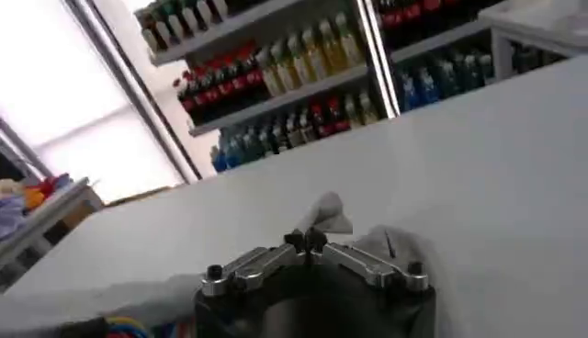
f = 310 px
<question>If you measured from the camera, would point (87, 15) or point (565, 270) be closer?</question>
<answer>point (565, 270)</answer>
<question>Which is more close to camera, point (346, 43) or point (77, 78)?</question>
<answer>point (346, 43)</answer>
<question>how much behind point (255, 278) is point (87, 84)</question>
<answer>2.00 meters</answer>
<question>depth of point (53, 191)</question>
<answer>1.29 meters</answer>
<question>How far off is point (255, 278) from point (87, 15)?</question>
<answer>2.39 meters</answer>
